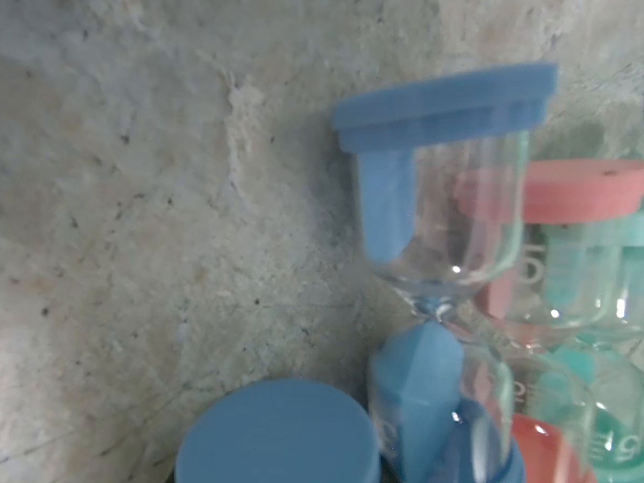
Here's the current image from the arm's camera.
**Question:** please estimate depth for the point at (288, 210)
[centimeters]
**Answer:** 9.8 centimeters

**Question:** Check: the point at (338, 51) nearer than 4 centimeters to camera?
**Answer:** no

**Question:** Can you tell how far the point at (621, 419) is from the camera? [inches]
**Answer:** 5.9 inches

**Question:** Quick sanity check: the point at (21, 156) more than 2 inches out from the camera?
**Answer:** yes

